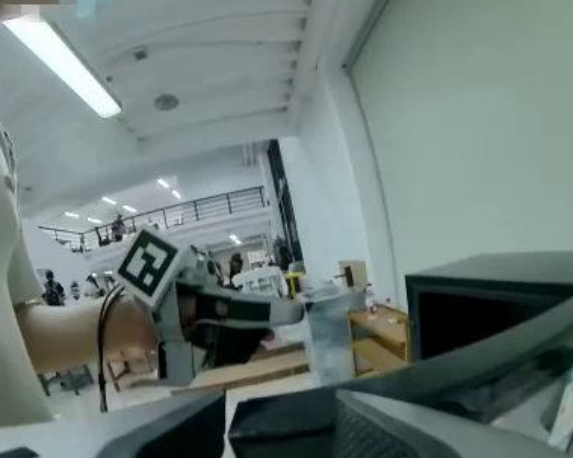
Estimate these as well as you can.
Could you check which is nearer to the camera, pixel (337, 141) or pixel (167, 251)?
pixel (167, 251)
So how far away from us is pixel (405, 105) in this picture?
about 1.29 m
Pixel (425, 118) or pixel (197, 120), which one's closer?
pixel (425, 118)
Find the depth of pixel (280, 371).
about 1.97 m
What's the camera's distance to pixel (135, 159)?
about 2.61 m
